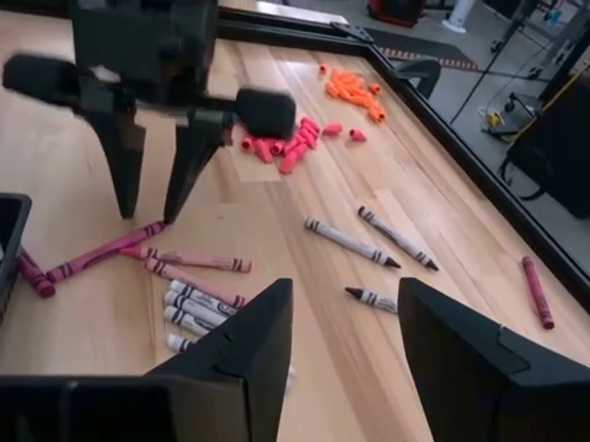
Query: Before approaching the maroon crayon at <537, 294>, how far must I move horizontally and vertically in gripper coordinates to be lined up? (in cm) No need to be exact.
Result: 20 cm right, then 14 cm down
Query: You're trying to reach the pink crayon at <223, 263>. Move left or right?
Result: Left
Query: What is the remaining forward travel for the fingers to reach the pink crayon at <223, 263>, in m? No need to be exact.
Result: Around 0.17 m
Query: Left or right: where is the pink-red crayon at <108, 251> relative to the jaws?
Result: Left
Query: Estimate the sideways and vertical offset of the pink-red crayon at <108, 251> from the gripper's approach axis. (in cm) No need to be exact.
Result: 15 cm left, then 6 cm down
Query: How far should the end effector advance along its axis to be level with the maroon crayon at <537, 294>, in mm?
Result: Around 229 mm
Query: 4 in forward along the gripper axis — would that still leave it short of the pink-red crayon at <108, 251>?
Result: Yep
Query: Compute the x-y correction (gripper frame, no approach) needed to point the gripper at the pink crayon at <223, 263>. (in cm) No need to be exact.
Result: 8 cm left, then 8 cm down
